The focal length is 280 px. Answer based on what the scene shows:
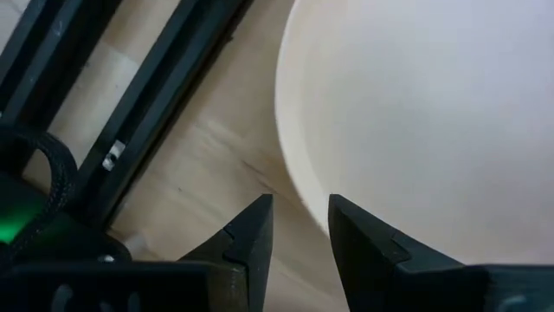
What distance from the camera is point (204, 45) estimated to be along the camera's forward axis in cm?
12.4

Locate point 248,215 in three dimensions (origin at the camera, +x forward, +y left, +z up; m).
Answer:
(0.083, 0.009, -0.017)

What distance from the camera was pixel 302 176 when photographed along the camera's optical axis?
0.14 meters

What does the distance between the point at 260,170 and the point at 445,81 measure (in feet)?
0.34

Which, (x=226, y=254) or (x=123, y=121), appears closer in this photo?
(x=226, y=254)

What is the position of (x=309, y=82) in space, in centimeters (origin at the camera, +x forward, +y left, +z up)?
(14.1, -1.5, 3.8)

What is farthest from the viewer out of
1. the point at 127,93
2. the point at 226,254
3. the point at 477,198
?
the point at 477,198

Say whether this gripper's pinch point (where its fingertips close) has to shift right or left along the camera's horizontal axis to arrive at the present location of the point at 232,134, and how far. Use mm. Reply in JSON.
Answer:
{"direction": "left", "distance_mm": 34}

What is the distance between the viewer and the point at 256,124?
0.478 ft

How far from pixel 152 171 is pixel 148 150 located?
0.02m

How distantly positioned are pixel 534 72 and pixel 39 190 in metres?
0.25

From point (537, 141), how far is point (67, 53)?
9.26 inches

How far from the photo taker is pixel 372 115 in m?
0.14

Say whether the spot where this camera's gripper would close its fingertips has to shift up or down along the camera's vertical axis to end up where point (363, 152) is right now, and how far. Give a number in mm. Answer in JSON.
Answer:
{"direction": "up", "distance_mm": 22}

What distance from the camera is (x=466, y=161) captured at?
0.471ft

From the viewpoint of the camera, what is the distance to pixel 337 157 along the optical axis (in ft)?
0.48

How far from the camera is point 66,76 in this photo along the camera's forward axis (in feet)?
0.45

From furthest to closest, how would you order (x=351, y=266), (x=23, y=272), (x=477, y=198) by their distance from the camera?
(x=477, y=198), (x=351, y=266), (x=23, y=272)

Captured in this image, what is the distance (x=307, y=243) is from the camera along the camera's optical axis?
15.2 centimetres

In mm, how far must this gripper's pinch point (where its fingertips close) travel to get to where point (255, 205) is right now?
25

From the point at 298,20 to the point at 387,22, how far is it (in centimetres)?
4.8

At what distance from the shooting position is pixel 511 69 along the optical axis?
138 millimetres

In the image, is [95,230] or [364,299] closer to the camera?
[364,299]

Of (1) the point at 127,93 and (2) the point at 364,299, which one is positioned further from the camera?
(1) the point at 127,93

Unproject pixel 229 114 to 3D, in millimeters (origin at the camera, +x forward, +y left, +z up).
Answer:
(146, 25, 23)

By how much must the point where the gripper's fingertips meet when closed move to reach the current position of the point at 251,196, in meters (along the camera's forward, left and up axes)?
(0.040, 0.025, -0.001)

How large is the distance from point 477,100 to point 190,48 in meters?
0.14
